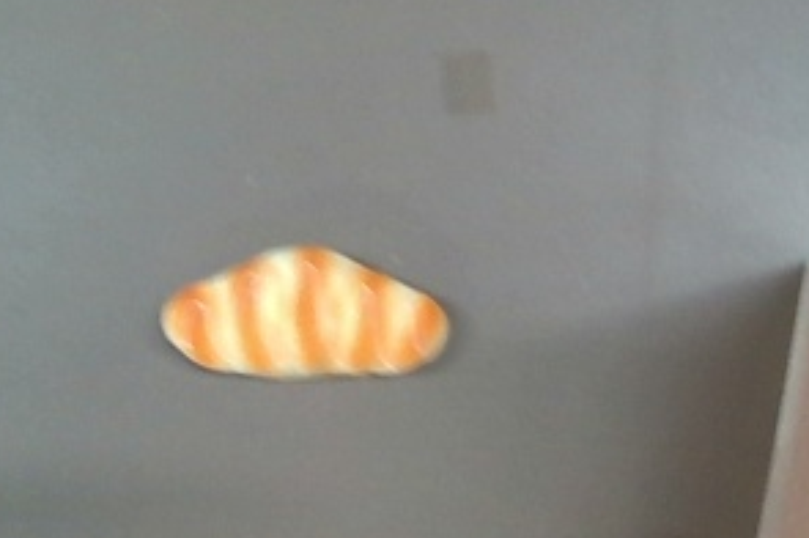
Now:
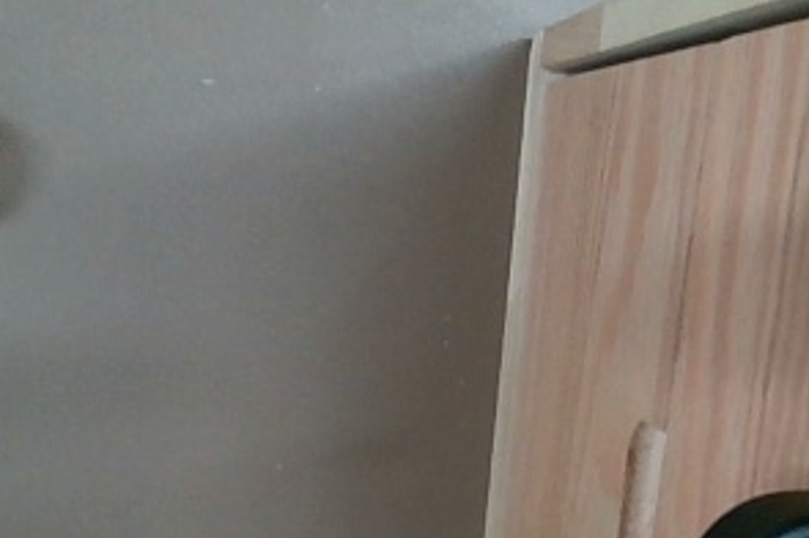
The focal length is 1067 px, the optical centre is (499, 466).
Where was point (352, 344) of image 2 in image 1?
[661, 467]
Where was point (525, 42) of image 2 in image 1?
[801, 265]
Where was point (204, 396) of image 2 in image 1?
[556, 495]
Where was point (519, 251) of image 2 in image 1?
[788, 410]
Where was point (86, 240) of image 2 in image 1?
[493, 384]
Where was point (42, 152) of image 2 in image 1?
[473, 325]
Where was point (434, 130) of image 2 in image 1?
[734, 323]
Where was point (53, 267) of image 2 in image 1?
[469, 400]
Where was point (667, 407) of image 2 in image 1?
out of view
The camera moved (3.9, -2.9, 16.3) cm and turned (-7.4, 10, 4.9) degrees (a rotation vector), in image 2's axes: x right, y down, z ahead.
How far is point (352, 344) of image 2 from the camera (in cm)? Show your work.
Match in image 1: (661, 467)
Lens distortion: small
Corrected for the turn = (661, 467) rotated by (7.4, -10, -4.9) degrees = (468, 323)
Shift in x = 468 - 352 = 116 px
Pixels from centre = 468 - 499 = -31 px
Depth = (focal length * move right - pixels from centre * move ahead) / shift = (1067 * 3.9 - (-31) * 16.3) / 116 = (4161.3 - (-505.3)) / 116 = 4666.6 / 116 = 40.2 cm
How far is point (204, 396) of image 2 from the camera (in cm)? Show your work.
Match in image 1: (556, 495)
Lens distortion: small
Corrected for the turn = (556, 495) rotated by (7.4, -10, -4.9) degrees = (365, 359)
Shift in x = 365 - 204 = 161 px
Pixels from centre = 365 - 499 = -134 px
Depth = (focal length * move right - pixels from centre * move ahead) / shift = (1067 * 3.9 - (-134) * 16.3) / 161 = (4161.3 - (-2184.2)) / 161 = 6345.5 / 161 = 39.4 cm
